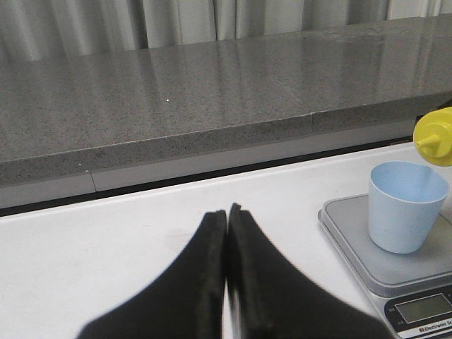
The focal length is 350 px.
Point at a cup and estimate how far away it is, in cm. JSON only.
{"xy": [408, 192], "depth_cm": 39.6}
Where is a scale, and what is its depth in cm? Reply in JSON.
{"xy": [407, 286], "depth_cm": 35.6}
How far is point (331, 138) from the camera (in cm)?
62.9
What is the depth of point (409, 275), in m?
0.36
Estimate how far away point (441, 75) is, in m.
0.69
